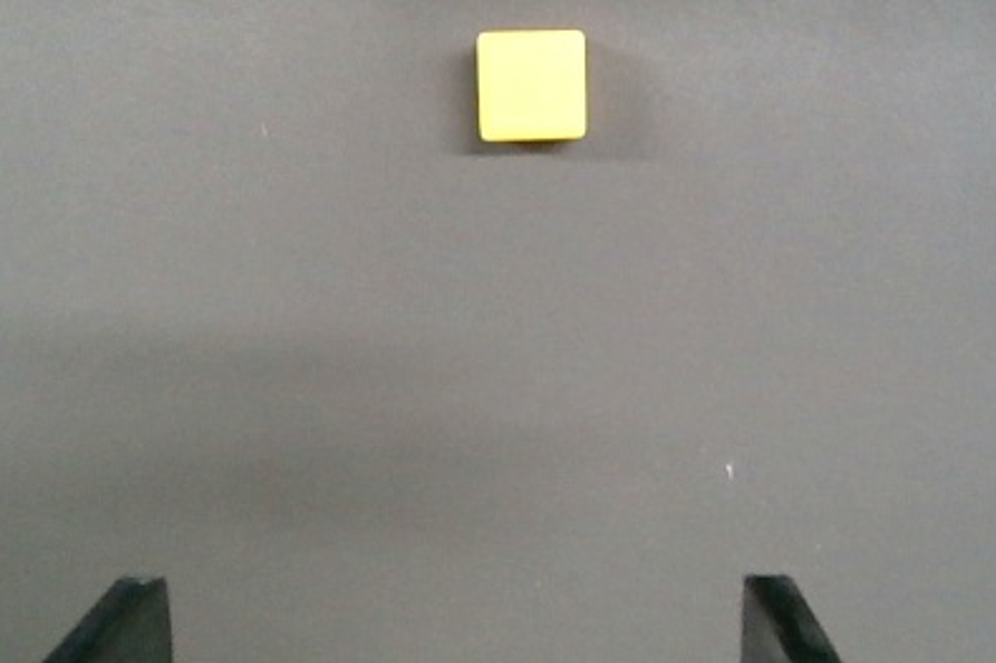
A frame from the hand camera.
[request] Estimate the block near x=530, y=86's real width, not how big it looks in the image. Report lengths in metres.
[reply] Roughly 0.053 m.
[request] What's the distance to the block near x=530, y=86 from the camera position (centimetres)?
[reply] It's about 45.6 cm away.
